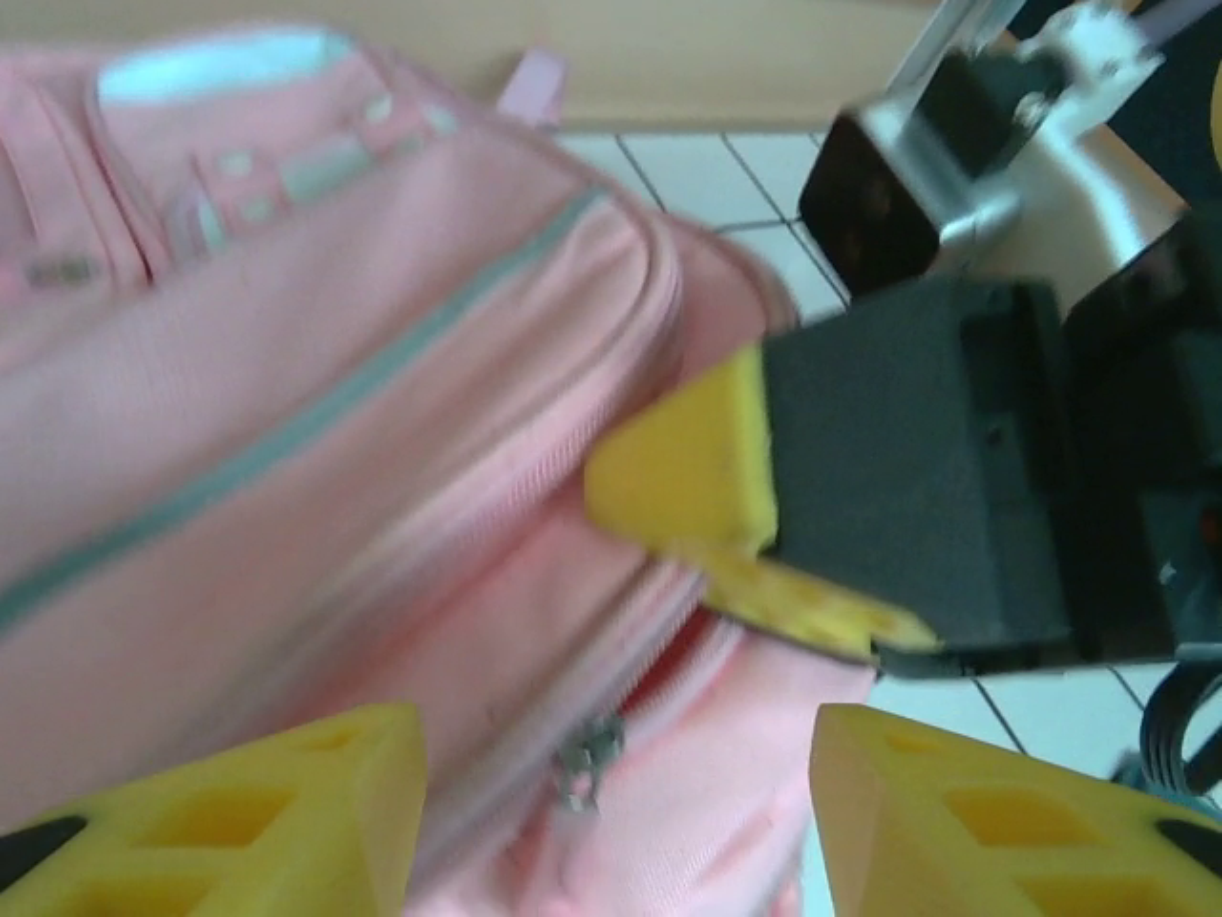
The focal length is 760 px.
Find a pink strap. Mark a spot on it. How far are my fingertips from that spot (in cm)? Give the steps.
Where the fingertips would meet: pixel (618, 738), depth: about 9.4 cm
Pink strap: pixel (531, 96), depth: about 48.6 cm
Forward = object depth - fingertip depth = 48.6 - 9.4 = 39.2 cm
Right of the fingertips: about -5.0 cm
Down from the fingertips: about -27.1 cm
Total distance = sqrt(forward^2 + right^2 + down^2) = sqrt(39.2^2 + (-5.0)^2 + (-27.1)^2) = 47.9 cm
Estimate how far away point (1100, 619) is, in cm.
11.3
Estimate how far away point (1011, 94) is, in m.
0.146
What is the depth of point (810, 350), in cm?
12.1
